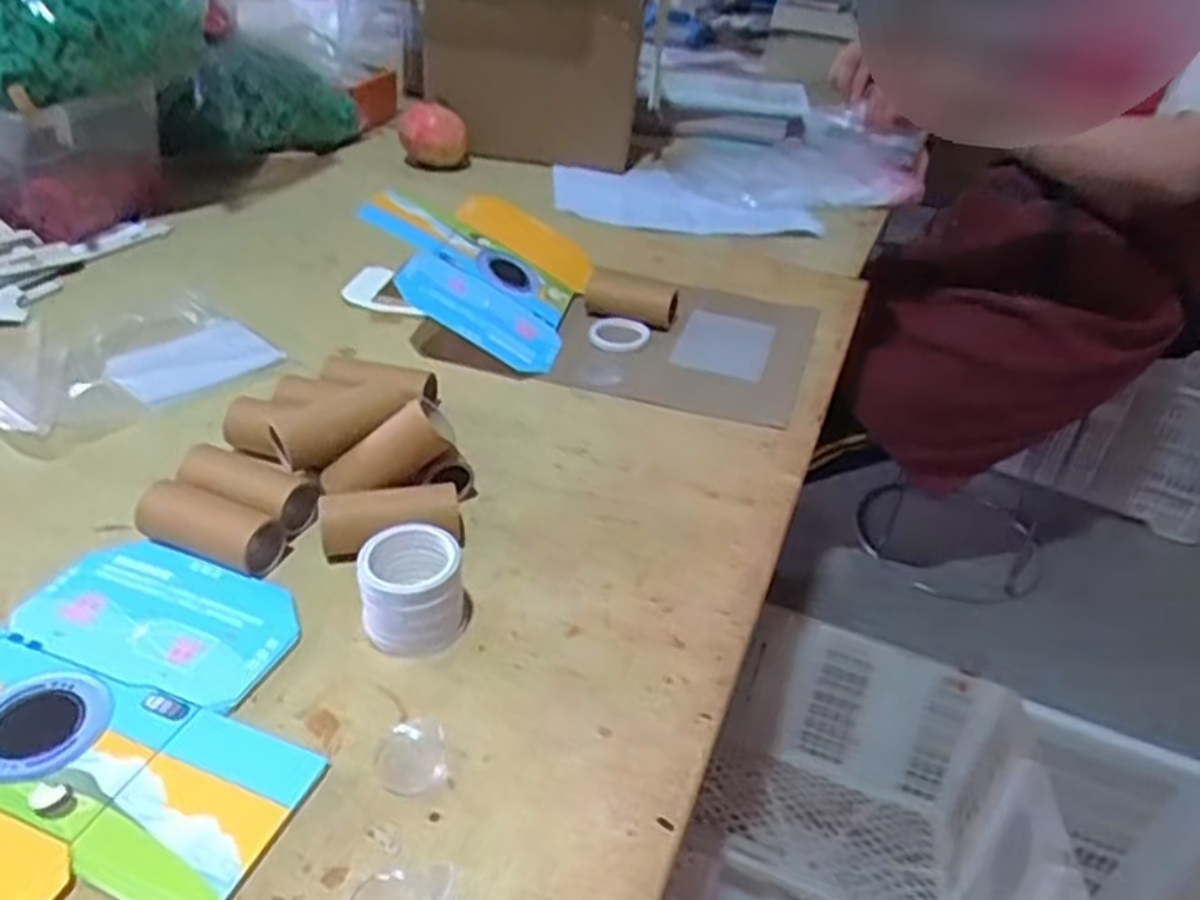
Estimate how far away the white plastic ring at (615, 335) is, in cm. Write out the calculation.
Opposite edges: (588, 331), (649, 339)
Physical span: about 4.9 cm
Span in the image = sqrt((649 - 588)^2 + (339 - 331)^2) = 62 px
Focal length: about 870 px
Distance = focal length * physical span / span in the image = 870 * 4.9 / 62 = 68.8 cm
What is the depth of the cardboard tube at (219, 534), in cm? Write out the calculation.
Opposite edges: (139, 499), (284, 554)
Physical span: about 8.1 cm
Span in the image = sqrt((284 - 139)^2 + (554 - 499)^2) = 155 px
Distance = focal length * physical span / span in the image = 870 * 8.1 / 155 = 45.5 cm
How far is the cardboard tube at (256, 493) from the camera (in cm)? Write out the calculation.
Opposite edges: (188, 451), (315, 513)
Physical span: about 7.8 cm
Span in the image = sqrt((315 - 188)^2 + (513 - 451)^2) = 141 px
Distance = focal length * physical span / span in the image = 870 * 7.8 / 141 = 48.1 cm
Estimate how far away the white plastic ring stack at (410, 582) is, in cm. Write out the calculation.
Opposite edges: (410, 523), (410, 657)
Physical span: about 6.5 cm
Span in the image = 657 - 523 = 134 px
Distance = focal length * physical span / span in the image = 870 * 6.5 / 134 = 42.2 cm
